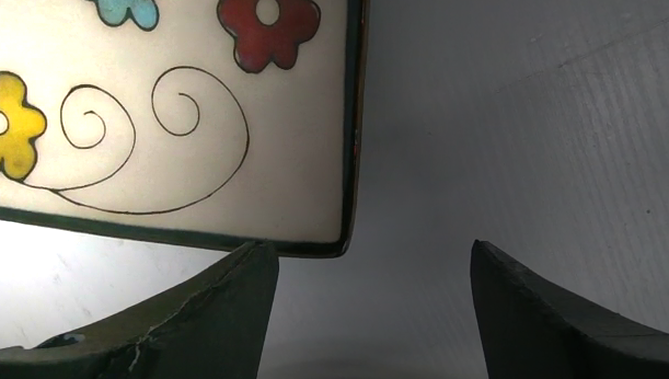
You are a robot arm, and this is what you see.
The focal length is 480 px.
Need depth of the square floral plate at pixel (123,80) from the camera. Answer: 191 millimetres
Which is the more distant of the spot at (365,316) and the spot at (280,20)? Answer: the spot at (365,316)
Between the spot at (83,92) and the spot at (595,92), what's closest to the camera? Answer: the spot at (595,92)
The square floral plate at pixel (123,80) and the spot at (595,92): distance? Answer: 173 millimetres
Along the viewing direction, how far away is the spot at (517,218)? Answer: 166 millimetres
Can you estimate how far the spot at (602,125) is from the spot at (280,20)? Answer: 114 millimetres
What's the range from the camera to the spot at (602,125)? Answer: 150 millimetres
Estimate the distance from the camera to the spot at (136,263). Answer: 231 millimetres
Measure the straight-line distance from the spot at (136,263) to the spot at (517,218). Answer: 172 millimetres
